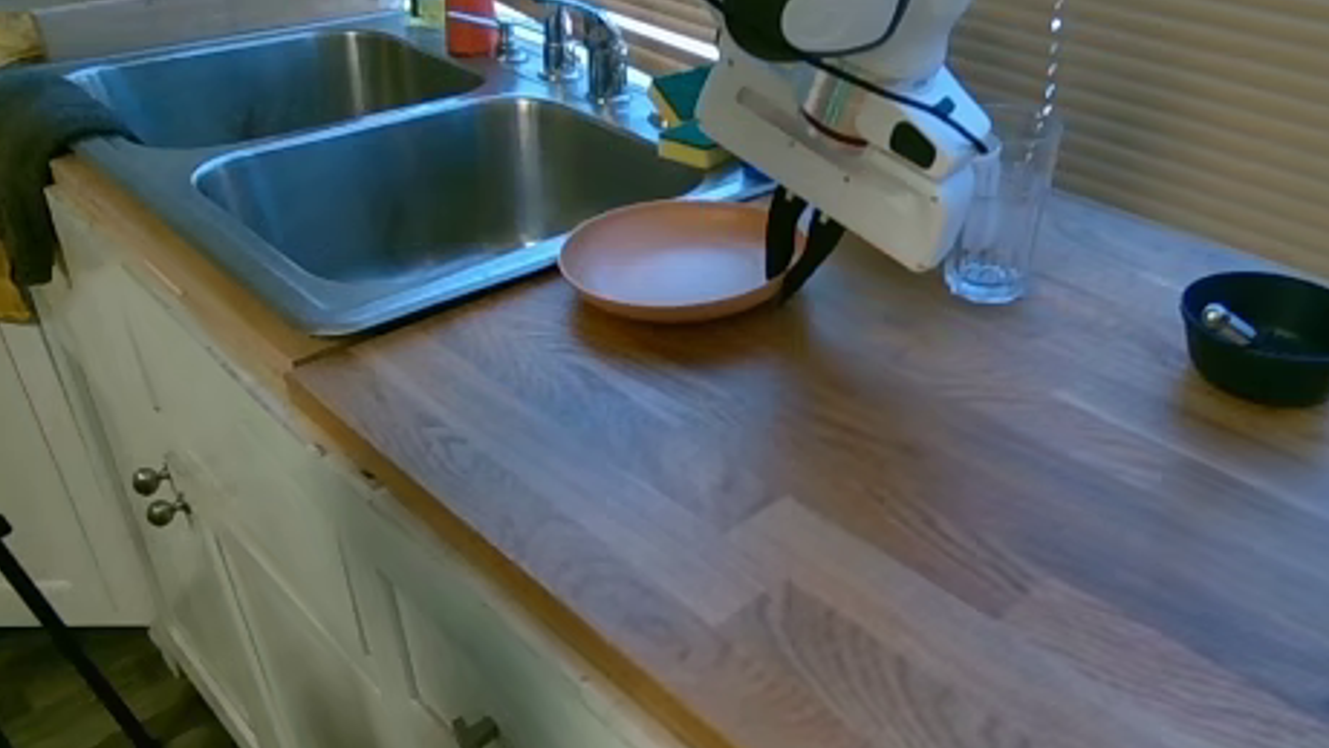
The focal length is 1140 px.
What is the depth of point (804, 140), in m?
0.746
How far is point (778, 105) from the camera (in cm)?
74.4
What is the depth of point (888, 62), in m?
0.660
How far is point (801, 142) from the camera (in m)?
0.746
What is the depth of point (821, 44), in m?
0.601
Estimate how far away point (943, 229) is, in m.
0.714
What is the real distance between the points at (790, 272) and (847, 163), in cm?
10.9
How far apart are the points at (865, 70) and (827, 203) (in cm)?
11.4
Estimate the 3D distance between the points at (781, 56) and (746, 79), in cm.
14.7
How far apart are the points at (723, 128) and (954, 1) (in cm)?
19.7
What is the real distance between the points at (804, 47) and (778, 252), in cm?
23.2
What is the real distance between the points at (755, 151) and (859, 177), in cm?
8.0
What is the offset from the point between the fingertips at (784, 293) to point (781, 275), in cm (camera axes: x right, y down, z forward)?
-0.2, -1.1, -2.1
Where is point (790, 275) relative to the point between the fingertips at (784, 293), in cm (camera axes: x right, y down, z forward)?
0.4, -1.0, -2.7
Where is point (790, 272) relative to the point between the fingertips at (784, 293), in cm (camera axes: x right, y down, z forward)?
0.4, -1.2, -2.8
